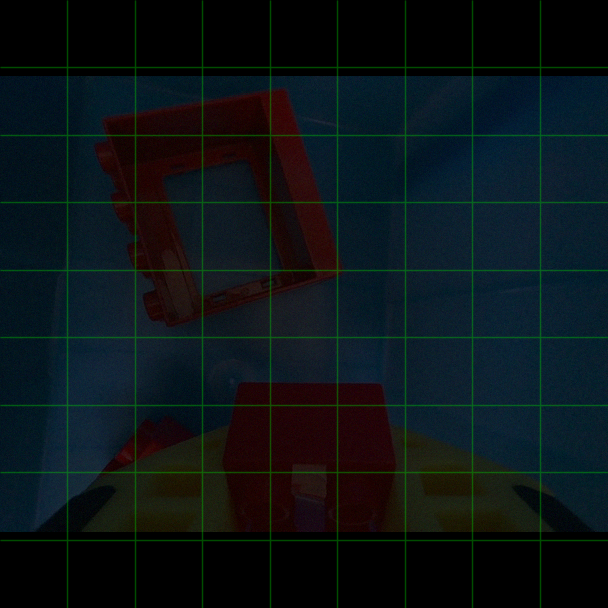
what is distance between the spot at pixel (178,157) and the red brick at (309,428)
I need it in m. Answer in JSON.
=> {"value_m": 0.115}
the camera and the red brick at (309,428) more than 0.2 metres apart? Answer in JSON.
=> {"value": false}
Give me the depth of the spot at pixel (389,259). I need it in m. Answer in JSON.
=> {"value_m": 0.160}
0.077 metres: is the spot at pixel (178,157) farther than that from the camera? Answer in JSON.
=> {"value": true}
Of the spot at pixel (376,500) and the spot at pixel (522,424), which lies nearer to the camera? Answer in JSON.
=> {"value": "spot at pixel (376,500)"}
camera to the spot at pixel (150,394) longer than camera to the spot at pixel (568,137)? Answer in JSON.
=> {"value": true}
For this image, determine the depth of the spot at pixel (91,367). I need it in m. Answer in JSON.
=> {"value_m": 0.132}
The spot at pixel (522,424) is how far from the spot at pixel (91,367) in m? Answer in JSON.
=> {"value_m": 0.137}
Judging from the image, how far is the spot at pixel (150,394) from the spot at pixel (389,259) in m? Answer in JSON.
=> {"value_m": 0.110}
